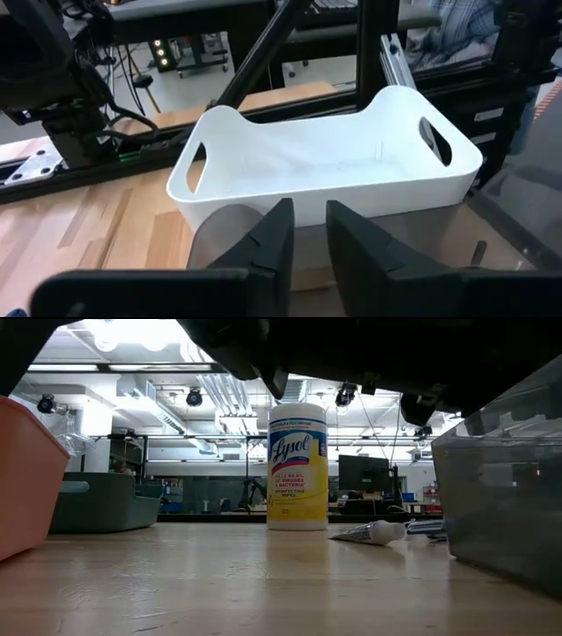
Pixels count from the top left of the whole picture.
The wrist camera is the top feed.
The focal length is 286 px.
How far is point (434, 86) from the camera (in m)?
0.41
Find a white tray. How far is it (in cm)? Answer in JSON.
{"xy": [324, 176], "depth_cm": 29.0}
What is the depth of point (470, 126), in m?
0.40
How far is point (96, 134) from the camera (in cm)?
32.1
